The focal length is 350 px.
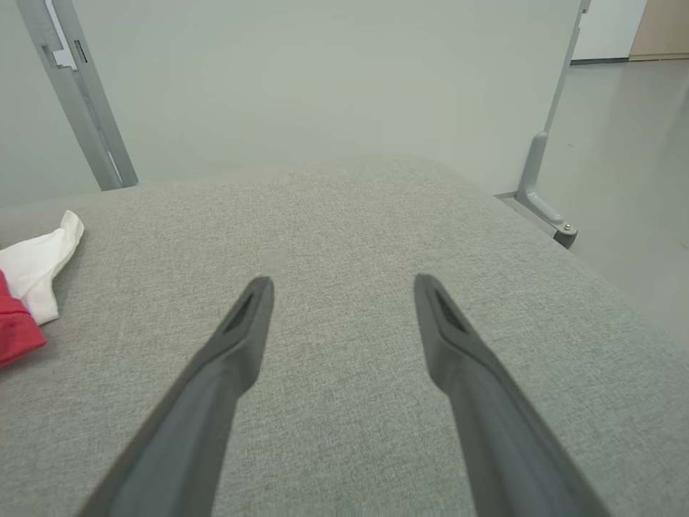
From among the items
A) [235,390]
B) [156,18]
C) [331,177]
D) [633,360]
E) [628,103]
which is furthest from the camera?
[628,103]

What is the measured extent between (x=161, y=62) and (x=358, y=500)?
0.70 m

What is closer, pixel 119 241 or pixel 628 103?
pixel 119 241

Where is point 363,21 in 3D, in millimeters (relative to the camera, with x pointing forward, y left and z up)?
(648, -35, 441)

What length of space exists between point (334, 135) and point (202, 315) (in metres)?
0.62

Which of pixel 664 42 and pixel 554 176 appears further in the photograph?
pixel 664 42

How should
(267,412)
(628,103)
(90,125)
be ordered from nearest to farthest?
(267,412), (90,125), (628,103)

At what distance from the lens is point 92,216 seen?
338 mm

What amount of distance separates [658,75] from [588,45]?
668 mm

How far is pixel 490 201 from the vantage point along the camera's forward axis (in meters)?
0.39

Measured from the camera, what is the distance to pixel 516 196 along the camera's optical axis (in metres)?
1.03

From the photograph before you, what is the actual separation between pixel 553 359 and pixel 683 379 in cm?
7.9

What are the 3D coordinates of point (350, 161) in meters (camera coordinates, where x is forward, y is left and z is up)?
(0.464, -0.008, 0.128)

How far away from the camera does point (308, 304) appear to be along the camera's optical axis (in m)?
0.24

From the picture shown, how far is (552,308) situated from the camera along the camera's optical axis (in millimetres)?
252

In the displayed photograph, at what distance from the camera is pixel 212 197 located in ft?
1.21

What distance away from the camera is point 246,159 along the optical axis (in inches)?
28.87

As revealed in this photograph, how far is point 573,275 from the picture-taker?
0.933 ft

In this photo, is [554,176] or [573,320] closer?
[573,320]

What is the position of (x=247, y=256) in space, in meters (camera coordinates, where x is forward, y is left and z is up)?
(0.282, 0.078, 0.001)

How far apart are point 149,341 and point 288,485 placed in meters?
0.12

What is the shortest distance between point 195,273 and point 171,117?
1.700ft

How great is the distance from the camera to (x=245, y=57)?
2.057 ft
